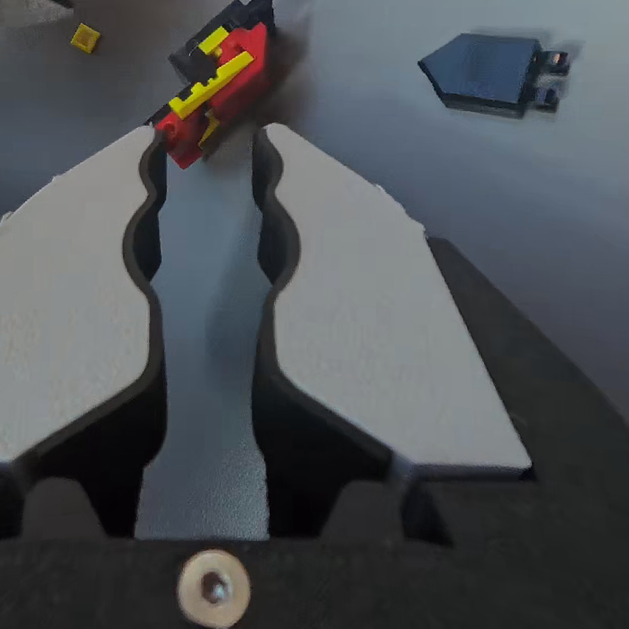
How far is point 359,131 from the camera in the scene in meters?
0.144

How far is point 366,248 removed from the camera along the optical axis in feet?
0.310

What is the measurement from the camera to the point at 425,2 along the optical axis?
0.138 metres

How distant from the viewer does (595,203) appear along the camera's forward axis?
0.125 m

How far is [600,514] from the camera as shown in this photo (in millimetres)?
71

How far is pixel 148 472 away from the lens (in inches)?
6.41
